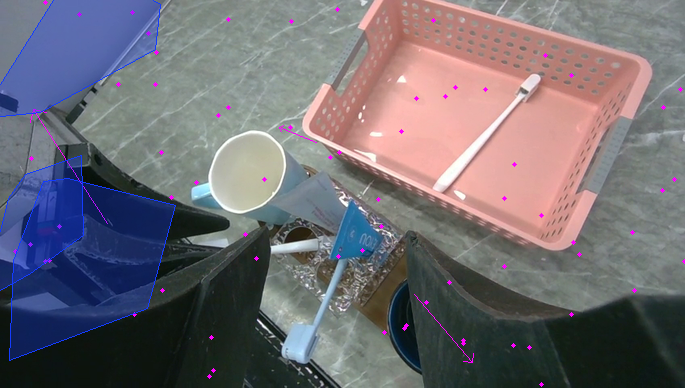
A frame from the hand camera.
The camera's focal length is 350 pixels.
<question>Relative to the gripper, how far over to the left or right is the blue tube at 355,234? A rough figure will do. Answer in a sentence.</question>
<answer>The lateral move that lines the hand up with the blue tube at 355,234 is 1 centimetre to the right.</answer>
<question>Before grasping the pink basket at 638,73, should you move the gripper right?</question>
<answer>Yes.</answer>
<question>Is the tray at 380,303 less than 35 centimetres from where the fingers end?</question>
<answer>Yes.</answer>
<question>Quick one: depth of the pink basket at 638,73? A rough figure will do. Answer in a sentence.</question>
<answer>The pink basket at 638,73 lies at roughly 33 centimetres from the camera.</answer>
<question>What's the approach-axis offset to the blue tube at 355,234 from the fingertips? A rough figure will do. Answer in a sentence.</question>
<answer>The axial distance from the jaws to the blue tube at 355,234 is 7 centimetres.</answer>
